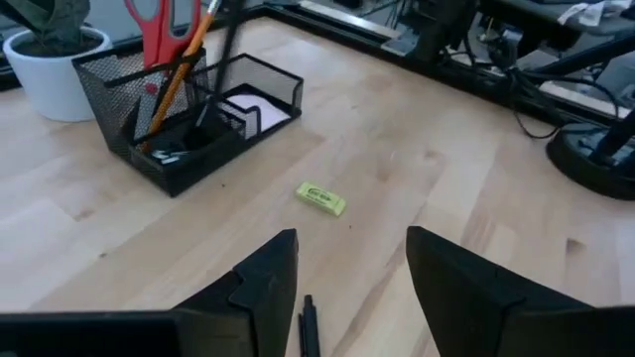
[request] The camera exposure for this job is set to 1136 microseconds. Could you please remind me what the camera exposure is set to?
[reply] 1136 microseconds.
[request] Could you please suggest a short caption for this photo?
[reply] A robot gripper reaches over a wooden desktop with a mesh organizer.
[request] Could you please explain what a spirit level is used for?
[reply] A spirit level is used to check whether a surface is perfectly horizontal or vertical.
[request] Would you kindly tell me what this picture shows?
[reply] It shows a light wooden table seen past two dark gripper fingers, with a black mesh desk organizer, a potted plant, a small yellow-green block and some dark cables and equipment.
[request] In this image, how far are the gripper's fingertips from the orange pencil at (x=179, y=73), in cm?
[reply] 27.9
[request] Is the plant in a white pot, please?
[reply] Yes, it is.
